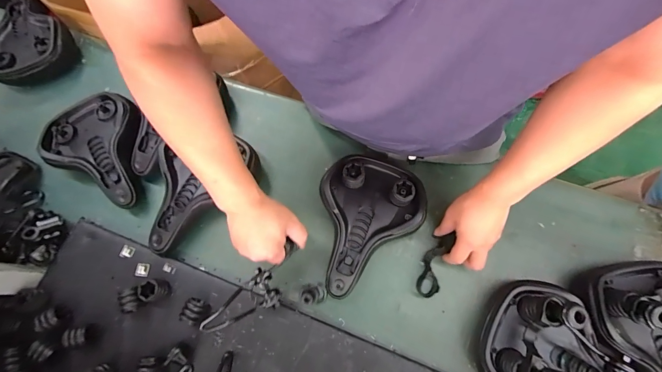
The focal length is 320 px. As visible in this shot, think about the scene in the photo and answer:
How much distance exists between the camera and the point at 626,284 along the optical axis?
1.656 ft

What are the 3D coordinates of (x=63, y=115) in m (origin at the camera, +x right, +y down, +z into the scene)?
(-0.554, -0.145, 0.659)

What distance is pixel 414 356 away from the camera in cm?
52.4

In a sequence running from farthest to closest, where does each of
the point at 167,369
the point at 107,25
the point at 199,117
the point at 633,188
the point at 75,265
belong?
the point at 633,188 → the point at 75,265 → the point at 167,369 → the point at 199,117 → the point at 107,25

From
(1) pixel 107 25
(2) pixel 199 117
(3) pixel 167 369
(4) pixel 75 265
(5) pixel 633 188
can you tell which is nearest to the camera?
(1) pixel 107 25

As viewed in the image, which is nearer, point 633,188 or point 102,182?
point 102,182

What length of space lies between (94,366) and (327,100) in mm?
564

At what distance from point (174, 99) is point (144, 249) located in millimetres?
364

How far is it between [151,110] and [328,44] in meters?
0.220

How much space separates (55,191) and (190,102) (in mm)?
525

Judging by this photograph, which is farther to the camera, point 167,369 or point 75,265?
point 75,265

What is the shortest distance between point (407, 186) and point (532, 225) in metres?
0.260

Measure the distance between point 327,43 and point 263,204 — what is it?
0.856 feet

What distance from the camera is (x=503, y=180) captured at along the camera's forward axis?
0.435m

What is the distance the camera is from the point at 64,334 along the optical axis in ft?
1.689

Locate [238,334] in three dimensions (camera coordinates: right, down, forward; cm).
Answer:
(-15.7, 25.1, 53.9)

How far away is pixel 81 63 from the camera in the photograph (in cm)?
76.3

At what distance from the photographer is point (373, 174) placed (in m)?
0.571

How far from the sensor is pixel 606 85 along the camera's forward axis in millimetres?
295

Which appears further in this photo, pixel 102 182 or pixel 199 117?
pixel 102 182

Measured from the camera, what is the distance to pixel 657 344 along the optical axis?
0.481 metres

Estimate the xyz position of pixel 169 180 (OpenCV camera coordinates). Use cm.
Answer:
(-29.9, -0.9, 58.7)

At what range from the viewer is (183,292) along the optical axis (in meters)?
0.564
